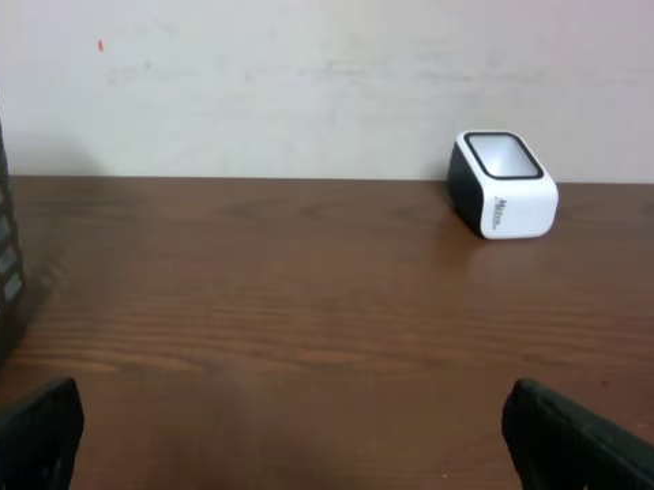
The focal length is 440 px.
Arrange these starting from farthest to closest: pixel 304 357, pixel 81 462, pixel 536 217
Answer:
pixel 536 217
pixel 304 357
pixel 81 462

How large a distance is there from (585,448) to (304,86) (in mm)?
533

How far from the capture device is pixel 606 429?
72 millimetres

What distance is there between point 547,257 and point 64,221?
52.3 cm

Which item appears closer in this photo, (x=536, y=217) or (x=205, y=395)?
(x=205, y=395)

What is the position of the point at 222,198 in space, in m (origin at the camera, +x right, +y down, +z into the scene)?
(-0.131, -0.059, 0.545)

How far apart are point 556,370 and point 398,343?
116mm

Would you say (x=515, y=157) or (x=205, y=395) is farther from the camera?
(x=515, y=157)

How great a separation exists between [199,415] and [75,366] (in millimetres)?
102

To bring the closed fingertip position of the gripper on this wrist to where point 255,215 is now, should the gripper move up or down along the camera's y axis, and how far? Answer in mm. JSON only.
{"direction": "up", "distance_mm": 68}

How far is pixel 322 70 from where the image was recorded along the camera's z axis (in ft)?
1.777

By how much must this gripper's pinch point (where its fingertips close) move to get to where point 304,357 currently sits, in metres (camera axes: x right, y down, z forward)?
(-0.009, 0.050, 0.235)

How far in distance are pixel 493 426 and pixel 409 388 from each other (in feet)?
0.187

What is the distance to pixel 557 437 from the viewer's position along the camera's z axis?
7.9 cm

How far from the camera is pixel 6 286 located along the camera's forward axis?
28.3cm

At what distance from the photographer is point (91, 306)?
0.356 meters

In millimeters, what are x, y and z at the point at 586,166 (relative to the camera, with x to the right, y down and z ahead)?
(364, -111, 650)

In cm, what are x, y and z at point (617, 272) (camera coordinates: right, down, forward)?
(29.1, 2.8, 46.5)

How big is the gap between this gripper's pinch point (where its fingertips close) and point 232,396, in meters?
0.217

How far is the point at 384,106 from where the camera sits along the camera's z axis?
57.3 centimetres

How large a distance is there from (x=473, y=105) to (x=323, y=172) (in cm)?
21.1

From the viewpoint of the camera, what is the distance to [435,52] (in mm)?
546

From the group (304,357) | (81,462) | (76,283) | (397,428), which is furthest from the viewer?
(76,283)

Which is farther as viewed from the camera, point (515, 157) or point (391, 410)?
point (515, 157)

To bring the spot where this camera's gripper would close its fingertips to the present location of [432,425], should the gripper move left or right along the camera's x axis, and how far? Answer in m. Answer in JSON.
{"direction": "right", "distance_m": 0.076}

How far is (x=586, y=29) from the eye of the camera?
1.816 feet

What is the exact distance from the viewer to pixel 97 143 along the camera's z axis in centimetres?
55.4
